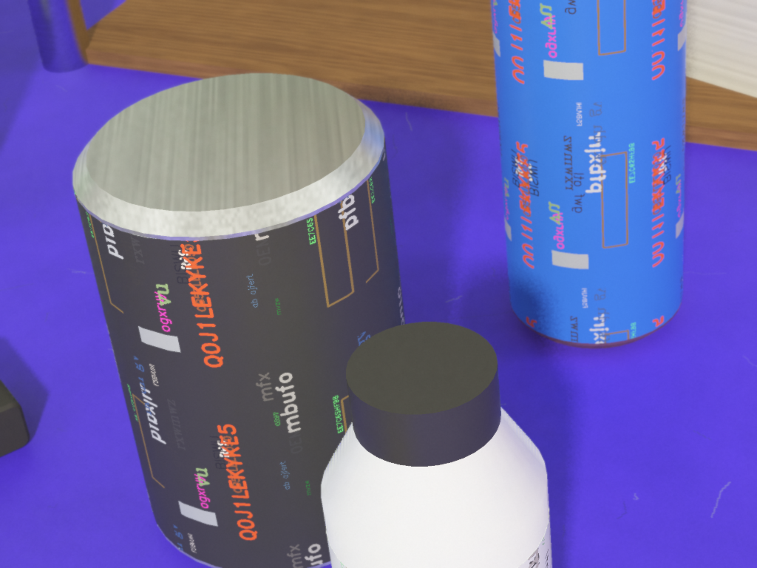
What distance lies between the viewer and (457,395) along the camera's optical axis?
296 mm

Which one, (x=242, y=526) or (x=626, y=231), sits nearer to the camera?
(x=242, y=526)

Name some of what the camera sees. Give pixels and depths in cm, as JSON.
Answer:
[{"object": "bottle", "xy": [433, 460], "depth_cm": 29.8}]

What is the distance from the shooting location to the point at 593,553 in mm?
392

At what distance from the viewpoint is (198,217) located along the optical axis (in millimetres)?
336

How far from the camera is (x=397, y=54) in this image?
24.67 inches

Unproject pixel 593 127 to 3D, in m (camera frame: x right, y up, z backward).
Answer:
(0.058, 0.042, -0.416)

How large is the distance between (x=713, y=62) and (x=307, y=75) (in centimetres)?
15.9

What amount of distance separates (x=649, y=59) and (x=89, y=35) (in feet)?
1.094

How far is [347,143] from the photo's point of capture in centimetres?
35.5

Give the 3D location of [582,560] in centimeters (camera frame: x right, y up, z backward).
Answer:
(5.1, -7.0, -39.1)

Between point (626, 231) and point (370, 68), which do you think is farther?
point (370, 68)

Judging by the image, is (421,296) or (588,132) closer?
(588,132)

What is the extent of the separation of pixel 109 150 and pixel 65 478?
117 mm

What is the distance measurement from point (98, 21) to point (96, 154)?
1.111 feet

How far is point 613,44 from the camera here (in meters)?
0.402

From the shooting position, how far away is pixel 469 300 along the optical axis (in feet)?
1.607

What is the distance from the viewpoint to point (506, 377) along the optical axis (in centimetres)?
45.6
